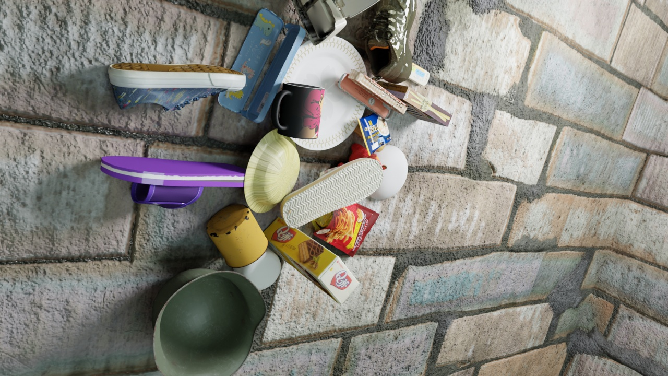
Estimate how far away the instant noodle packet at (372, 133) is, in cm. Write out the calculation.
Edge pixels: (365, 116), (379, 150)
Actual size across the line of sight: about 8.8 cm
Size in the image = sqrt((379 - 365)^2 + (150 - 116)^2) = 37 px
Focal length: about 480 px
Distance = focal length * actual size / size in the image = 480 * 8.8 / 37 = 114.2 cm
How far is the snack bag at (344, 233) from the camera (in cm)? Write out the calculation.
Edge pixels: (311, 222), (358, 249)
Actual size across the line of sight: about 13.7 cm
Size in the image = sqrt((358 - 311)^2 + (249 - 222)^2) = 54 px
Distance = focal length * actual size / size in the image = 480 * 13.7 / 54 = 121.8 cm
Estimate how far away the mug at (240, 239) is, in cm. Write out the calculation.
Edge pixels: (221, 209), (254, 261)
Actual size across the line of sight: about 13.0 cm
Size in the image = sqrt((254 - 221)^2 + (261 - 209)^2) = 62 px
Distance = focal length * actual size / size in the image = 480 * 13.0 / 62 = 100.6 cm
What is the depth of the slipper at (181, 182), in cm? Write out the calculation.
Edge pixels: (100, 168), (244, 179)
Actual size across the line of sight: about 26.7 cm
Size in the image = sqrt((244 - 100)^2 + (179 - 168)^2) = 144 px
Distance = focal length * actual size / size in the image = 480 * 26.7 / 144 = 89.0 cm
